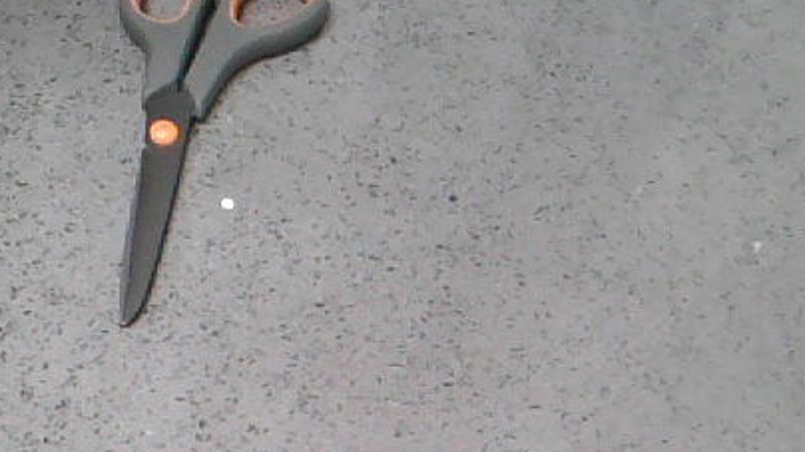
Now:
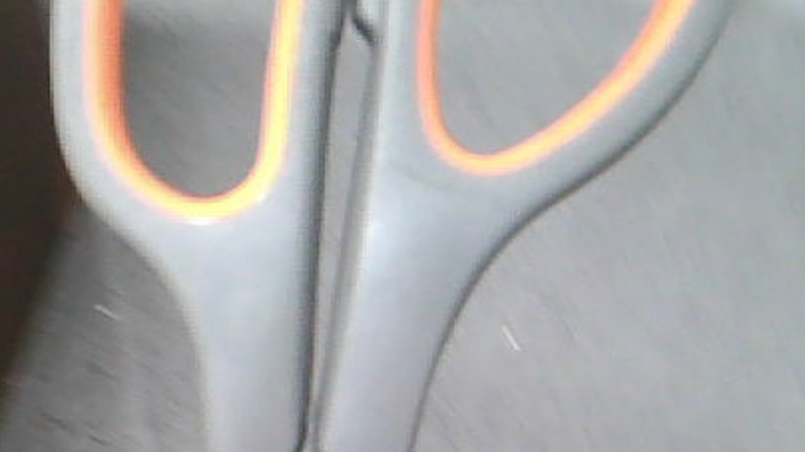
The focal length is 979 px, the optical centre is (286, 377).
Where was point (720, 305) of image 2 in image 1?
out of view
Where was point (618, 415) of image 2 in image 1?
out of view
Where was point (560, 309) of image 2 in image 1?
out of view
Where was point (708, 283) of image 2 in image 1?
out of view
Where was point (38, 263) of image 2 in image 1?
out of view
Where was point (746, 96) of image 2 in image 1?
out of view
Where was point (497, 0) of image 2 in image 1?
out of view
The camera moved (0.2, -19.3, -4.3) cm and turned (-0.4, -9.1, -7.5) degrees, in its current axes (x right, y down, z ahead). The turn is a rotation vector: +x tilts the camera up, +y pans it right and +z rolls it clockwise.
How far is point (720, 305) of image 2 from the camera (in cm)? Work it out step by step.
Same point in image 1: out of view, so can't triangulate
Depth by eye ~ 49.2 cm
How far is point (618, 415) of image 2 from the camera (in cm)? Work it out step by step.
Same point in image 1: out of view, so can't triangulate
Depth by eye ~ 45.7 cm
